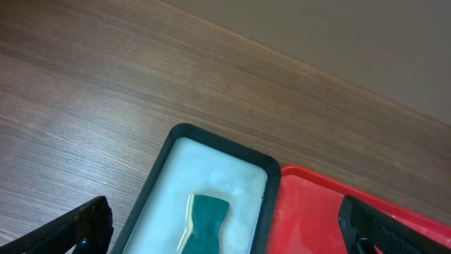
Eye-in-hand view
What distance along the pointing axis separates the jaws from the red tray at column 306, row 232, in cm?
18.6 cm

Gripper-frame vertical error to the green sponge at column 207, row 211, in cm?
17.7 cm down

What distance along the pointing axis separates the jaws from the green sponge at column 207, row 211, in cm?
16.8 cm

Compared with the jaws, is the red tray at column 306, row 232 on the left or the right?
right

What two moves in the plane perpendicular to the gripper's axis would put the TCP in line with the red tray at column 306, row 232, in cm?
13.0 cm right; 24.3 cm down

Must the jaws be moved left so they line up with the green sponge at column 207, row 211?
yes

